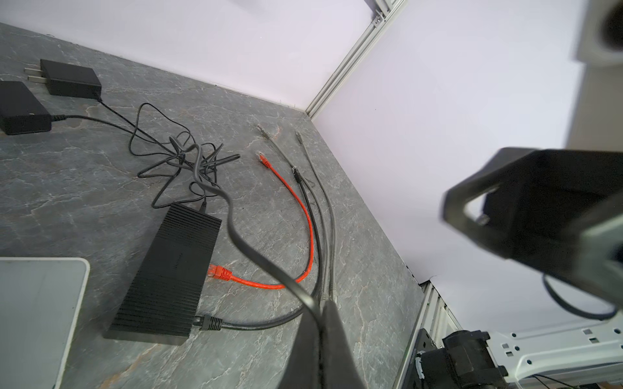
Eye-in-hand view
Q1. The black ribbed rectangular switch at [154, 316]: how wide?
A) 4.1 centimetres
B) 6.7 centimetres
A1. B

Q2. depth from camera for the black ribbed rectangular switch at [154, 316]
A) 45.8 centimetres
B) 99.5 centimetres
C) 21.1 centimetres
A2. C

